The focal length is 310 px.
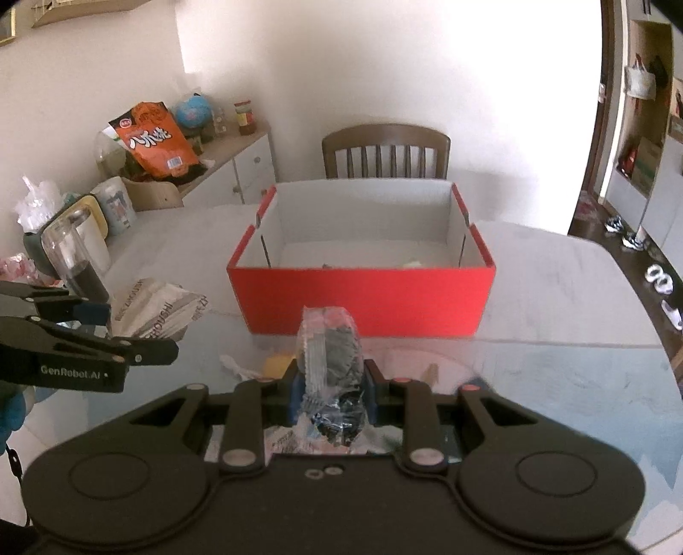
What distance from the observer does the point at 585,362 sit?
1.008ft

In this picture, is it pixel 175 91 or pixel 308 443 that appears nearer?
pixel 308 443

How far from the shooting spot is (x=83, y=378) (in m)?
0.113

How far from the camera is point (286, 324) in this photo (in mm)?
374

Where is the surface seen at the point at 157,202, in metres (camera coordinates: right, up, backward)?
(-0.460, 0.233, -0.714)

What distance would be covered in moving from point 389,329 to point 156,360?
0.852 feet

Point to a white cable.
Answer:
(237, 367)

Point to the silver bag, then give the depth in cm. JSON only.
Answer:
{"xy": [158, 312], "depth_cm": 19.6}

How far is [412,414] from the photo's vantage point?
74 mm

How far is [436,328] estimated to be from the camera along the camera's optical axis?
356 mm

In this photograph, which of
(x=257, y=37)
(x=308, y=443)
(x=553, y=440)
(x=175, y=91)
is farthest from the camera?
(x=175, y=91)

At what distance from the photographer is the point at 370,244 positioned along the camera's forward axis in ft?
1.682

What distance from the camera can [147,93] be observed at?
2.754ft

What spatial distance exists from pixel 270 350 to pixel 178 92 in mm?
1221

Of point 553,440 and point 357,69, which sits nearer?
point 553,440

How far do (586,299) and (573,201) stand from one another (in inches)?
38.32

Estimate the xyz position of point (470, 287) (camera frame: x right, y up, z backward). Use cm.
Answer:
(13.9, 0.5, -30.5)

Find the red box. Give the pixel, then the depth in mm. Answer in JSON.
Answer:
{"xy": [363, 295], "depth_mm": 326}

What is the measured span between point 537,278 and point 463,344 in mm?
196

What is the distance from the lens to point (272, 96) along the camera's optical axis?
1037 mm
